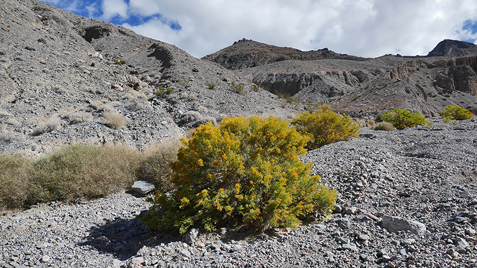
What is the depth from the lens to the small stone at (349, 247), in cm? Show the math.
Edges: (341, 246), (356, 247)
Real span parallel to the image plane ≈ 16.7 cm
Span in pixels = √((356 - 341)² + (247 - 246)²) = 15 px
Focal length ≈ 240 px
Distance = focal length × real span / span in pixels = 240 × 16.7 / 15 = 267.2 cm
